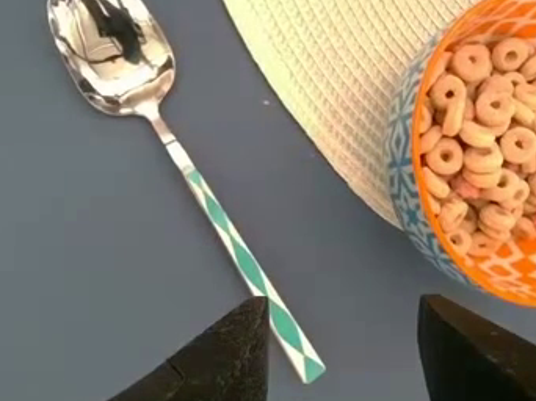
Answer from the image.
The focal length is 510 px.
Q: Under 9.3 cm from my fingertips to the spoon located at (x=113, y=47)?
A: Nope.
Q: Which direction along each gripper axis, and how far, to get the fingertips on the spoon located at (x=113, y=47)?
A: 7.7 cm to the left, 5.5 cm up, 10.1 cm forward.
